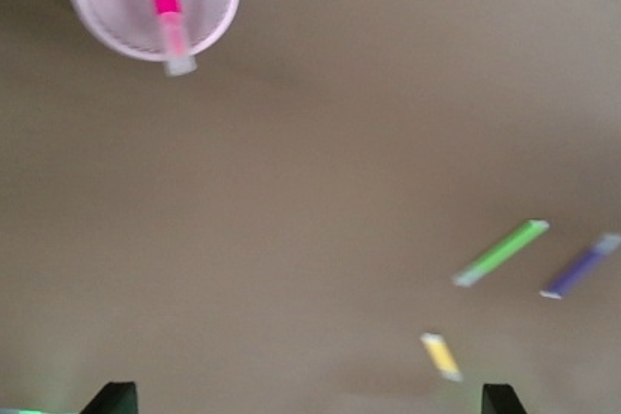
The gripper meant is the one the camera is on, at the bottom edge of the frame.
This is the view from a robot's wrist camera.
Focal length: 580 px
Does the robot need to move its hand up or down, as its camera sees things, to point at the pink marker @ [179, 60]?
up
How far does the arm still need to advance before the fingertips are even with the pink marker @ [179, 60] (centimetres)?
20 centimeters
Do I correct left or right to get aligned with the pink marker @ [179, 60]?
left
